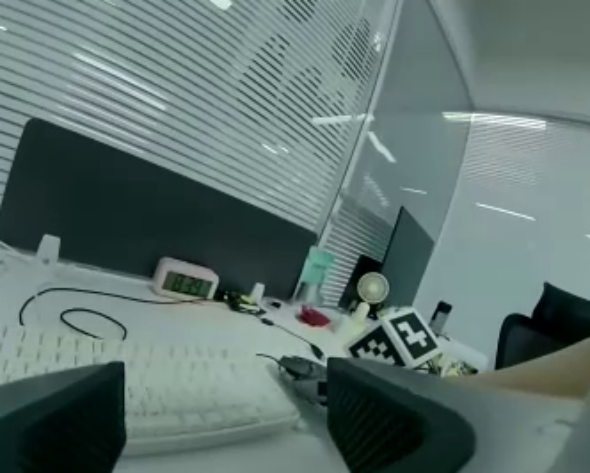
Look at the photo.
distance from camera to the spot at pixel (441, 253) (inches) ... 74.3
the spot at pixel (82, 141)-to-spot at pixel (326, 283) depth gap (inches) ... 26.5
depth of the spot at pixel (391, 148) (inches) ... 45.0
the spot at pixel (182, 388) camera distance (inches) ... 9.9
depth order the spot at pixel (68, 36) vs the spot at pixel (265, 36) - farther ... spot at pixel (265, 36)
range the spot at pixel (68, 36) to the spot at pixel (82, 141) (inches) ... 8.7
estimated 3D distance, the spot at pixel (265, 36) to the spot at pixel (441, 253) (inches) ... 71.4
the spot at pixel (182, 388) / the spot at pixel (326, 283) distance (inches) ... 32.1
